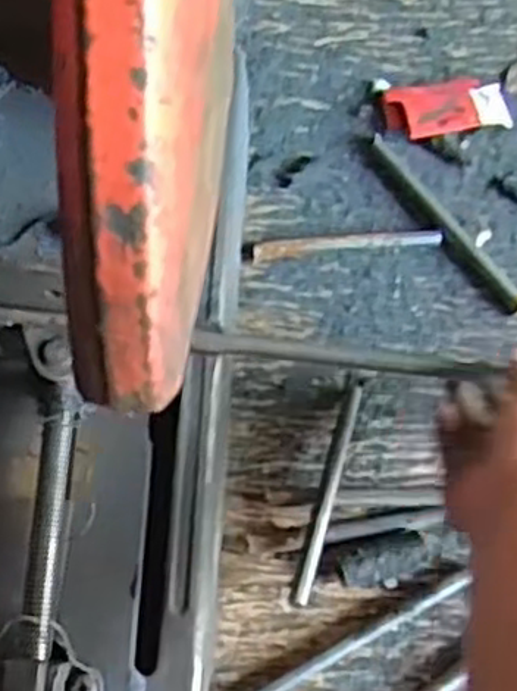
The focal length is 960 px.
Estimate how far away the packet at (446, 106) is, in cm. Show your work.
Endpoints: (383, 116), (506, 103)
Real size ~ 8.8 cm
Size in the image = sqrt((506 - 383)**2 + (116 - 103)**2) = 124 px
Distance = focal length * real size / size in the image = 960 * 8.8 / 124 = 68.1 cm
